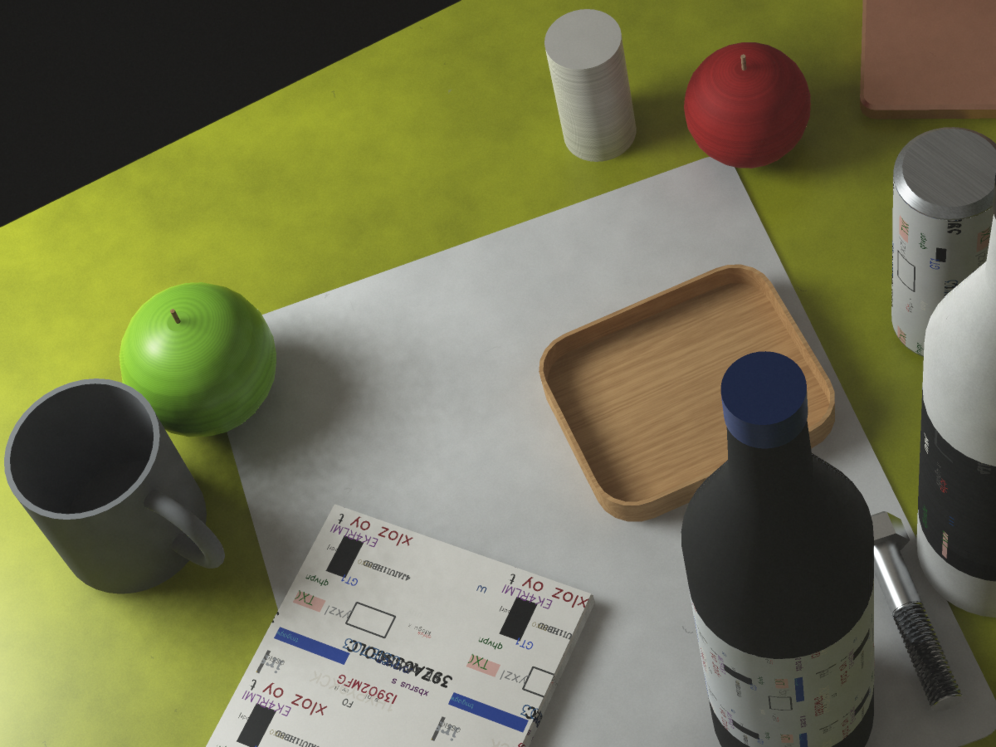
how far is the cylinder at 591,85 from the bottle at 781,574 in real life Roughly 39.7 cm.
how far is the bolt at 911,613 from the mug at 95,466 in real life Roughly 43.1 cm.
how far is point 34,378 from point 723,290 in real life Roughly 38.2 cm.
